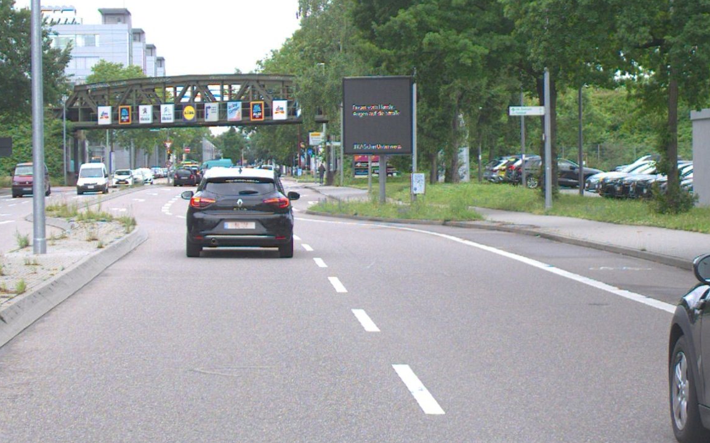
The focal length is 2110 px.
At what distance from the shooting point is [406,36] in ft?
219

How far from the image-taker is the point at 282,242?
32.5 metres

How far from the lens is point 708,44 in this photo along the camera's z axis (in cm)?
4678

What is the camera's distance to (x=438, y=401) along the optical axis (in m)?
13.5

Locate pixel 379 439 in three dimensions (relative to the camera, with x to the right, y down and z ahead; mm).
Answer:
(136, 1193, 11668)

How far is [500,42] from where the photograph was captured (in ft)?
214

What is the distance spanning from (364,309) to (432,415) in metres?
9.04

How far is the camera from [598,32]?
48.4 meters

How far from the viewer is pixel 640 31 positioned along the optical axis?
47089mm

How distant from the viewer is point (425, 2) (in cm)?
6793

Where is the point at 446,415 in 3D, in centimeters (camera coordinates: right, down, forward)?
(55, 116, 1274)

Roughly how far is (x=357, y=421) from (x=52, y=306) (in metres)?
8.47

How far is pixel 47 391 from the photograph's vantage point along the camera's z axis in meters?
13.8

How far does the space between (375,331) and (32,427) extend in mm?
7120

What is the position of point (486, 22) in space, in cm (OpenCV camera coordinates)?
(411, -620, 6612)
